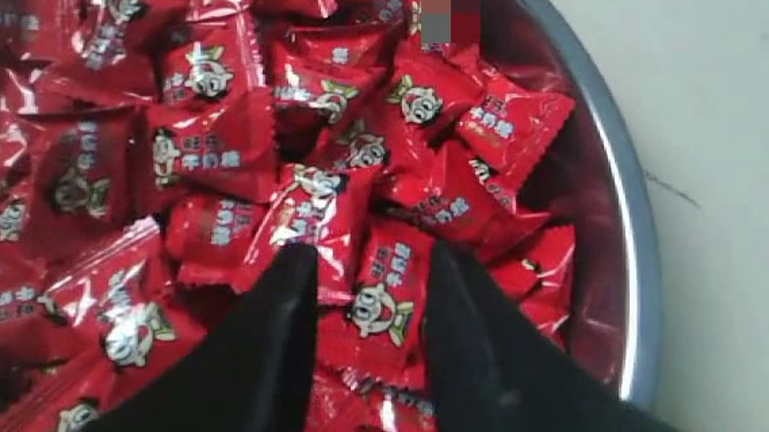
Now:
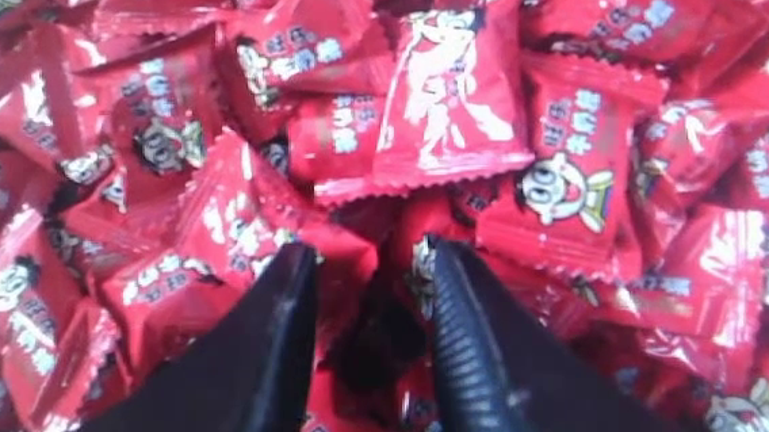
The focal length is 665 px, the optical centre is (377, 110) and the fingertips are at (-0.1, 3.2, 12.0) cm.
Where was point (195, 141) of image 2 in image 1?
[100, 195]
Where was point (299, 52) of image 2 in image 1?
[208, 154]
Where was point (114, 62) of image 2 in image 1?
[57, 114]
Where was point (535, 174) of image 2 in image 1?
[362, 297]
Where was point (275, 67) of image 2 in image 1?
[185, 159]
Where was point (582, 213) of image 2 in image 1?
[390, 330]
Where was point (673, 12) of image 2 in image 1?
[468, 209]
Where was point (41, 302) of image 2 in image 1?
out of view
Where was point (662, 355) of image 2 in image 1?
out of view
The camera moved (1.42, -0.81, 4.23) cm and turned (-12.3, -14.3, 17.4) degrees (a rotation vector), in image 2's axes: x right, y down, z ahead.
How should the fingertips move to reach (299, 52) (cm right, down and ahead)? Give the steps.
Same point in image 1: (208, 154)
Lens distortion: small
With the camera's turn undone = (208, 154) rotated by (12.3, 14.3, -17.4) degrees = (374, 35)
Parallax in x = 374 - 299 = 75 px
Pixels from centre = 374 - 377 = -3 px
Depth = (focal length × move right - pixels from centre × move ahead) / parallax = (665 × 1.42 - (-3) × 4.23) / 75 = (944.3 - (-12.69)) / 75 = 956.99 / 75 = 12.8 cm
Right of the camera = (x - centre x) × depth / focal length = (299 - 377) × 12.8 / 665 = -1.5 cm
Down from the camera = (y - centre y) × depth / focal length = (52 - 110) × 12.8 / 665 = -1.1 cm
Offset = (right, down, depth) - fingertips = (-1.5, -1.1, 12.8) - (-0.1, 3.2, 12.0) = (-1.4, -4.3, 0.8) cm
Is that point where the fingertips would close? no
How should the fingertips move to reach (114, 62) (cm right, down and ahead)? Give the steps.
Same point in image 1: (57, 114)
Lens distortion: small
With the camera's turn undone = (57, 114) rotated by (12.3, 14.3, -17.4) degrees = (233, 42)
Parallax in x = 233 - 114 = 119 px
Pixels from centre = 233 - 377 = -144 px
Depth = (focal length × move right - pixels from centre × move ahead) / parallax = (665 × 1.42 - (-144) × 4.23) / 119 = (944.3 - (-609.12)) / 119 = 1553.42 / 119 = 13.1 cm
Right of the camera = (x - centre x) × depth / focal length = (114 - 377) × 13.1 / 665 = -5.2 cm
Down from the camera = (y - centre y) × depth / focal length = (62 - 110) × 13.1 / 665 = -0.9 cm
Offset = (right, down, depth) - fingertips = (-5.2, -0.9, 13.1) - (-0.1, 3.2, 12.0) = (-5.1, -4.1, 1.1) cm
Is that point where the fingertips would close? no
